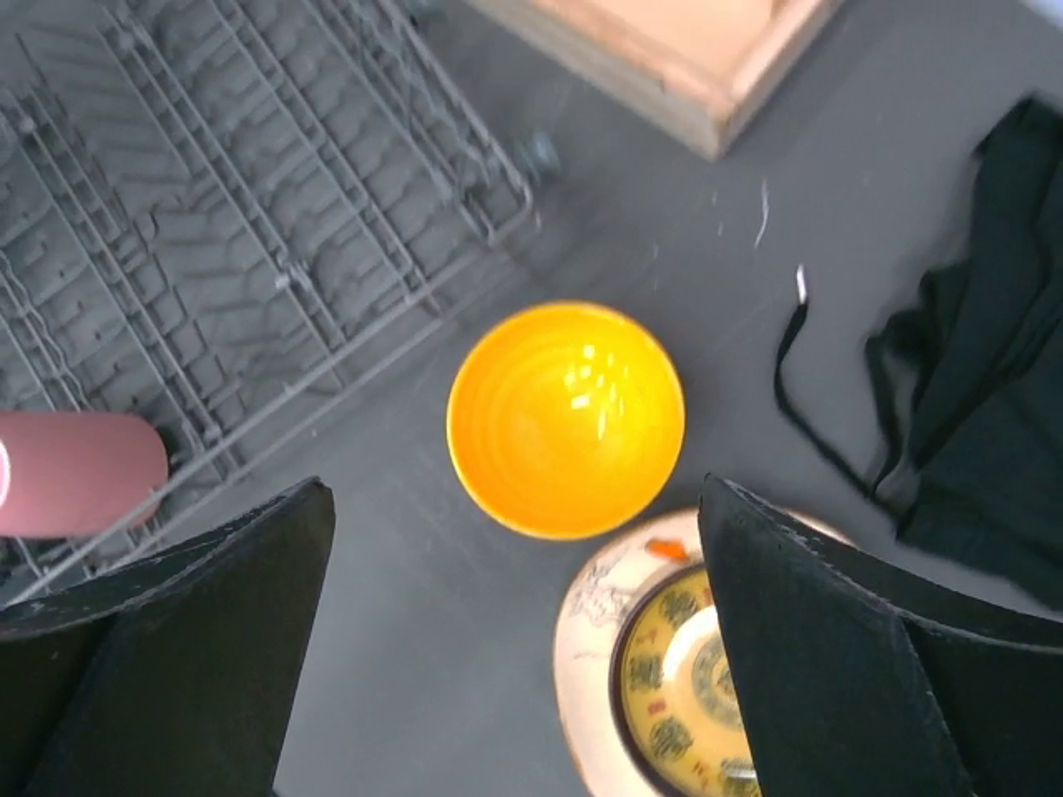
Operator: What would you say the width of the bowl at pixel (565, 420) is?
Robot: 12.8 centimeters
Operator: Please tell me the depth of the plates at pixel (681, 681) as seen from the camera.
Robot: 37.8 centimeters
Operator: For this image, determine the depth of the bowl at pixel (565, 420).
Robot: 38.4 centimeters
